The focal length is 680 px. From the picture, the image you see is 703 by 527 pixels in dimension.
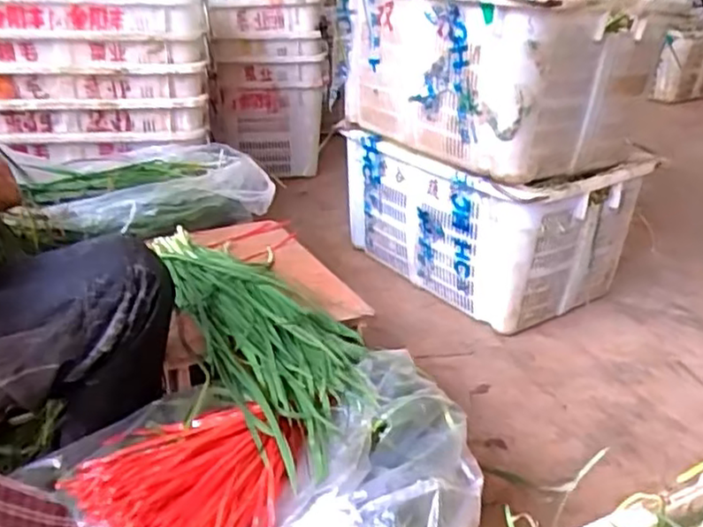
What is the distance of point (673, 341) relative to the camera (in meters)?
1.61

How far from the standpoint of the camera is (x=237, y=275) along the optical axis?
1.07 metres

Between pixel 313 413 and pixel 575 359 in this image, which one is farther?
pixel 575 359

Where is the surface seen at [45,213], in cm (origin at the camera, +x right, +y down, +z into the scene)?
(-55.7, -9.1, 122.4)

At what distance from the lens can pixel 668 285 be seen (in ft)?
6.28

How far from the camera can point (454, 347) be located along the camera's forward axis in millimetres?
1494

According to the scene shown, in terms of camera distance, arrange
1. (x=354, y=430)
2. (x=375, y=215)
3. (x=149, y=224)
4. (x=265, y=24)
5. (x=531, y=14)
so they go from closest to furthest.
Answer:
(x=354, y=430), (x=531, y=14), (x=149, y=224), (x=375, y=215), (x=265, y=24)

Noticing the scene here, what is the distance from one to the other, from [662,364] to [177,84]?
124.4cm

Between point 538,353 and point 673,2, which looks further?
point 538,353

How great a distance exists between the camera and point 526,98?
1224 millimetres

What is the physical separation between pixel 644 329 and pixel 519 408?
52.0 centimetres

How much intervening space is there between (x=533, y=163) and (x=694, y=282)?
0.85 m

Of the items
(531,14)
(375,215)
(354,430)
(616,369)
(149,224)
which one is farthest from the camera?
(375,215)

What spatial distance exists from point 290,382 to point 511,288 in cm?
72.5

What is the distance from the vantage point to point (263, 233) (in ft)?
4.25

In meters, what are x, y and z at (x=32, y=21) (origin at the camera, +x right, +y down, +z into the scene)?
(-0.693, -0.525, 1.458)

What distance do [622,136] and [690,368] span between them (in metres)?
0.52

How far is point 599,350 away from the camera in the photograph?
1547mm

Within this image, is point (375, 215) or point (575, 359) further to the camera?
point (375, 215)

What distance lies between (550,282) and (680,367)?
12.58 inches

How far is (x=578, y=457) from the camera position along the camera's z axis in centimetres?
122.6

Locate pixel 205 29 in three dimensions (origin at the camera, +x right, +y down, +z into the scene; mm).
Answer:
(-319, -510, 1475)

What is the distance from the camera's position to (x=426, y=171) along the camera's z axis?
1.49 meters
